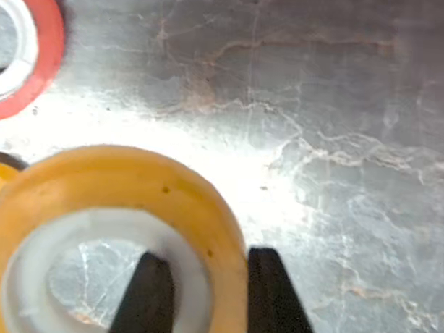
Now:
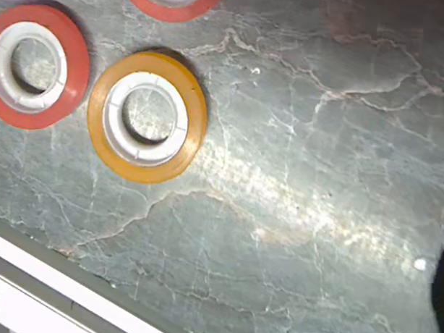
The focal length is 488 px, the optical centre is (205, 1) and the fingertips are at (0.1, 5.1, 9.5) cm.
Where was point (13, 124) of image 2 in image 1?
out of view
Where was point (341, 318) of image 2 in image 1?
out of view
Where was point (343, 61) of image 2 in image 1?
[212, 136]
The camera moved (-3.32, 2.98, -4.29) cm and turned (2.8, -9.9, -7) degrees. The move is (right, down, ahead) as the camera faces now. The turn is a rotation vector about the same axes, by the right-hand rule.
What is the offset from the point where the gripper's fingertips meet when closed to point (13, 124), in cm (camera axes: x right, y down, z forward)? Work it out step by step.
In image 1: out of view, so can't triangulate
Depth ≈ 22.9 cm
Right of the camera ≈ -9.0 cm
Down from the camera ≈ 5.4 cm
From the fingertips = (right, down, depth) - fingertips = (-9.0, 5.4, 22.9) - (0.1, 5.1, 9.5) = (-9.1, 0.3, 13.4) cm
Is that point where the fingertips would close? no
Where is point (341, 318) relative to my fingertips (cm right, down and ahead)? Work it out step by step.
In image 1: out of view, so can't triangulate
Depth ≈ 21.3 cm
Right of the camera ≈ 6.0 cm
Down from the camera ≈ 12.9 cm
From the fingertips = (right, down, depth) - fingertips = (6.0, 12.9, 21.3) - (0.1, 5.1, 9.5) = (5.9, 7.8, 11.8) cm
Is that point where the fingertips would close? no
